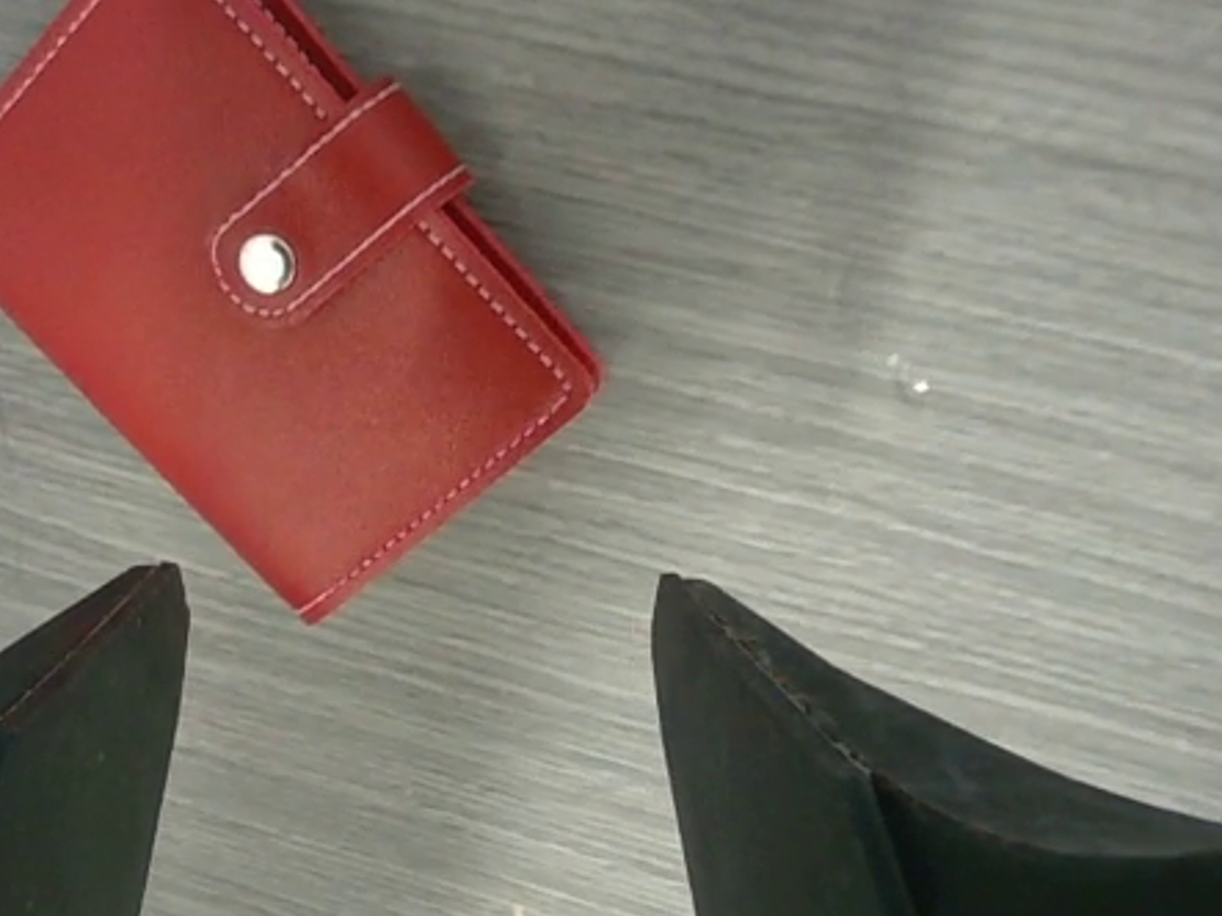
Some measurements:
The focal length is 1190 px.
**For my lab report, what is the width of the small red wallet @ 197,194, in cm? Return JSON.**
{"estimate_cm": 10.4}

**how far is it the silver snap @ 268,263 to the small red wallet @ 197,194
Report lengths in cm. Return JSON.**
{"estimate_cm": 1.7}

